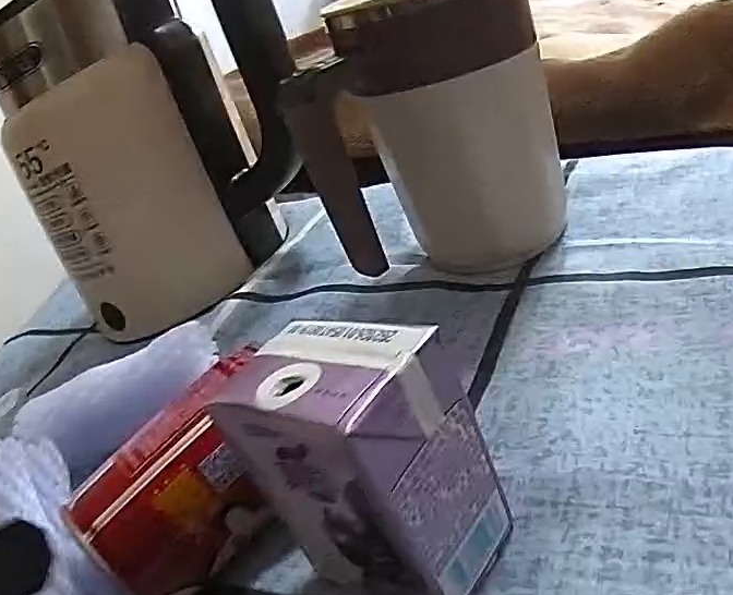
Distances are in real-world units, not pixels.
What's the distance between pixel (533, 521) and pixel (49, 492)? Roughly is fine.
17 centimetres.

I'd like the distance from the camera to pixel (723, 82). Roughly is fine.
54 centimetres.

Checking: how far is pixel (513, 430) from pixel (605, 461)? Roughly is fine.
4 centimetres.

